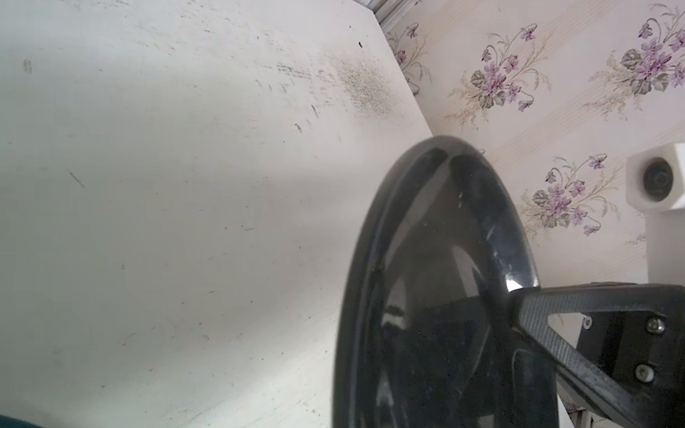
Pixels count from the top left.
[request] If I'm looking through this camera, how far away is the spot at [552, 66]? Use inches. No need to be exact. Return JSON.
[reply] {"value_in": 22}
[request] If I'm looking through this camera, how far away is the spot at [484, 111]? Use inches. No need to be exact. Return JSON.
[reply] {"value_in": 25}
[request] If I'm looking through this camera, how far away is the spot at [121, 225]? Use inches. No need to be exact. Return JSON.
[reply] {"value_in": 9}
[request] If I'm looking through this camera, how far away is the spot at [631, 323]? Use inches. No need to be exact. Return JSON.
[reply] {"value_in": 7}
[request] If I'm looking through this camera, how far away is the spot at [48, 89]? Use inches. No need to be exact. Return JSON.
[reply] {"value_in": 9}
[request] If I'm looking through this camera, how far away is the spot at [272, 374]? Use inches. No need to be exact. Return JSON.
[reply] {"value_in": 9}
